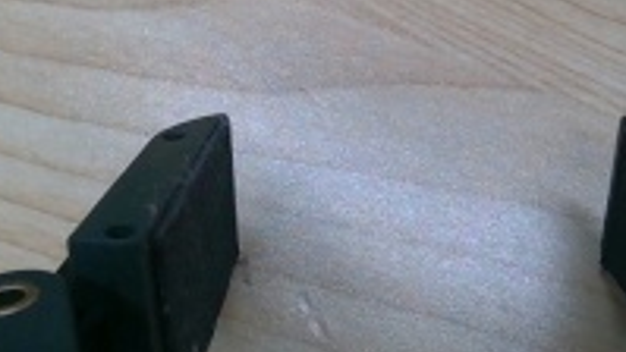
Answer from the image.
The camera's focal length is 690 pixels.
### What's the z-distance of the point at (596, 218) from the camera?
11.3 centimeters.

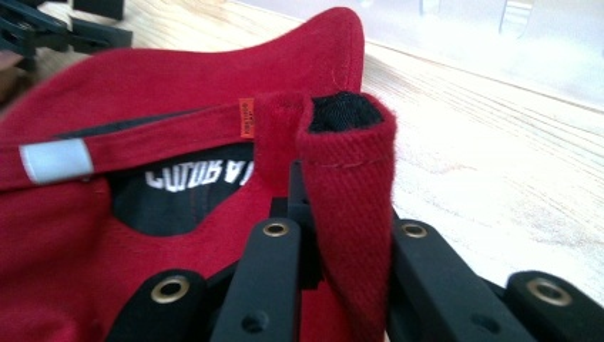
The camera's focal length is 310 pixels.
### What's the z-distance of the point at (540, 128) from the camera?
14.3 centimeters.

